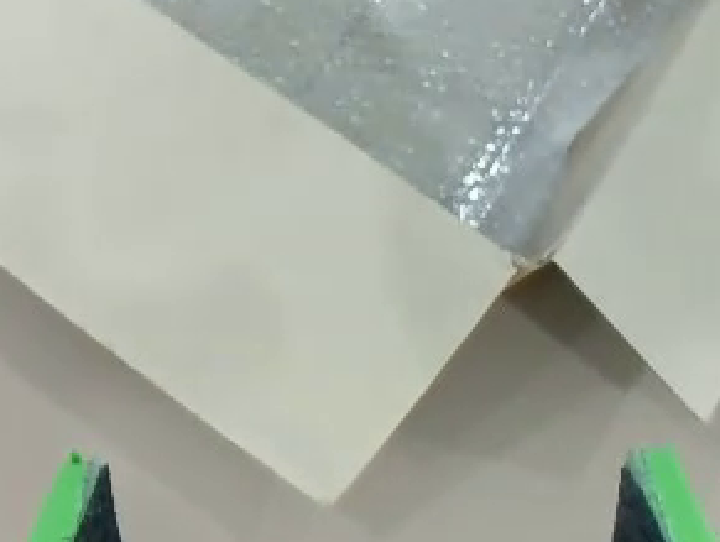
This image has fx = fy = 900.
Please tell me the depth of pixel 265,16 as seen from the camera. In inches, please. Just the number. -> 17.0
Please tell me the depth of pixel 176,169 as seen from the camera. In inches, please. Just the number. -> 13.3
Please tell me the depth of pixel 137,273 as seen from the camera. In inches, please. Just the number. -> 13.8
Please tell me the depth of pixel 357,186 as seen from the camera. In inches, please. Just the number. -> 13.0
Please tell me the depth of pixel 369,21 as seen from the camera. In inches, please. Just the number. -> 17.3
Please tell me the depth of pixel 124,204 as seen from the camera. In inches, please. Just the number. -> 13.6
